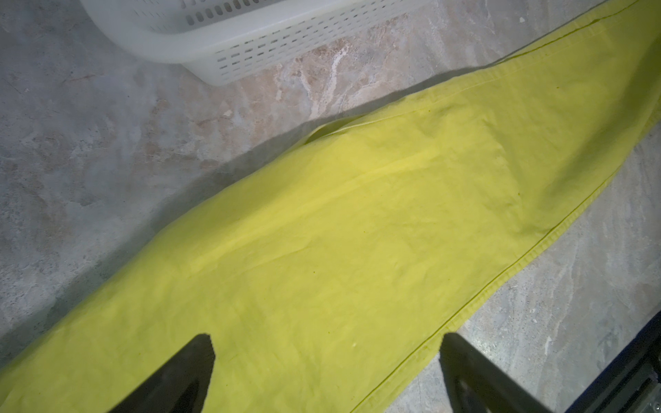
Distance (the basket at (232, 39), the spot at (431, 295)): 28 centimetres
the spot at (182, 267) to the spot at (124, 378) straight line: 10 centimetres
